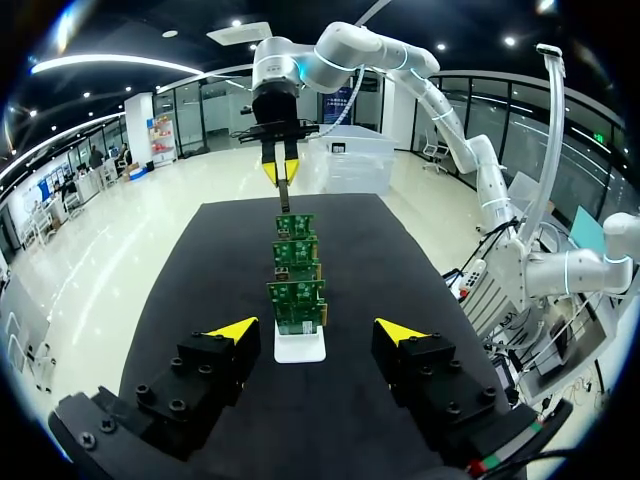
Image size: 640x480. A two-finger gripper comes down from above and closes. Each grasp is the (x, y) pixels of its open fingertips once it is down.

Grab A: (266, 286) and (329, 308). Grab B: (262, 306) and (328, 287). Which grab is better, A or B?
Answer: B

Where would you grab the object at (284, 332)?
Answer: [[264, 298], [331, 299]]

